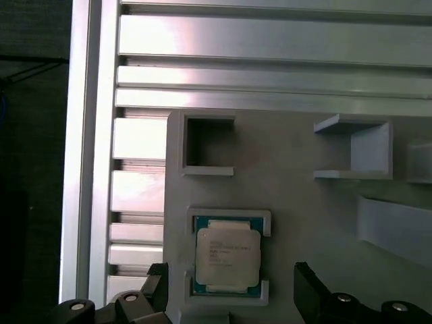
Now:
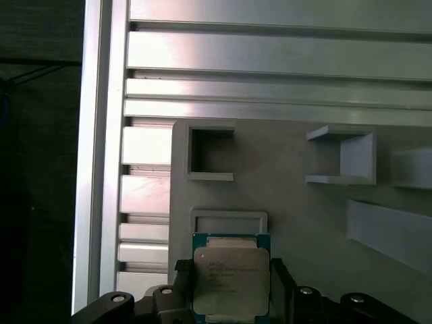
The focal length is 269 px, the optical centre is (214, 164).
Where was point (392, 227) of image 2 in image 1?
[412, 228]
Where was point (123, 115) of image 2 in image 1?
[115, 106]
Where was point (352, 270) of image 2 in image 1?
[363, 274]
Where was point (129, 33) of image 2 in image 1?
[121, 16]
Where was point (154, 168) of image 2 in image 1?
[148, 163]
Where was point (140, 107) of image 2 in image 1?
[132, 97]
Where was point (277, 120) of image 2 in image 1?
[281, 110]
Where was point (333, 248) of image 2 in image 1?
[342, 250]
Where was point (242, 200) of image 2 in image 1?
[244, 198]
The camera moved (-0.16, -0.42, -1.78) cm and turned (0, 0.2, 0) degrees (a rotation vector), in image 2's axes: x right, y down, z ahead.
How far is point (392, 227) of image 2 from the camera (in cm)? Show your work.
In image 1: (412, 228)
Lens distortion: small
Corrected for the turn = (412, 228) rotated by (0, -0.2, 0) degrees = (411, 228)
Disparity in x = 411 − 392 = 19 px
Pixels from centre = 411 − 214 = 197 px
Depth = (focal length × move right − pixels from centre × move ahead) / disparity = (269 × (-0.16) − 197 × (-1.78)) / 19 = (-43.04 − (-350.66)) / 19 = 307.62 / 19 = 16.2 cm
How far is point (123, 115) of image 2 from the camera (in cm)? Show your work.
In image 1: (115, 106)
Lens distortion: small
Corrected for the turn = (115, 106) rotated by (0, -0.2, 0) degrees = (114, 106)
Disparity in x = 114 − 123 = -9 px, too small to triangulate
Depth ≈ 22.3 cm
